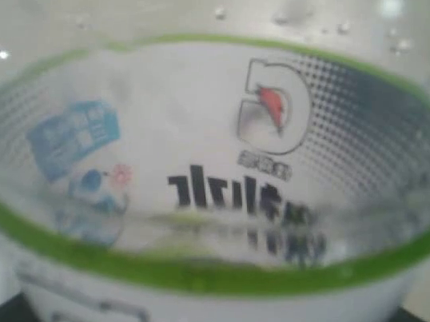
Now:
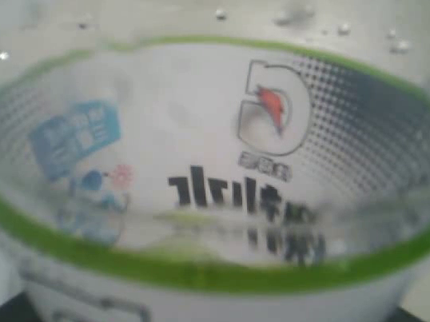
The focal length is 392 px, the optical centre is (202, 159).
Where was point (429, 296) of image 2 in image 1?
out of view
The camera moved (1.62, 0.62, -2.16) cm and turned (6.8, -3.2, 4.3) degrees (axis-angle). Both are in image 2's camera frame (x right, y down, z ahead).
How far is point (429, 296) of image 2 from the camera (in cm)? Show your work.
In image 1: out of view, so can't triangulate
Depth ~ 19.8 cm
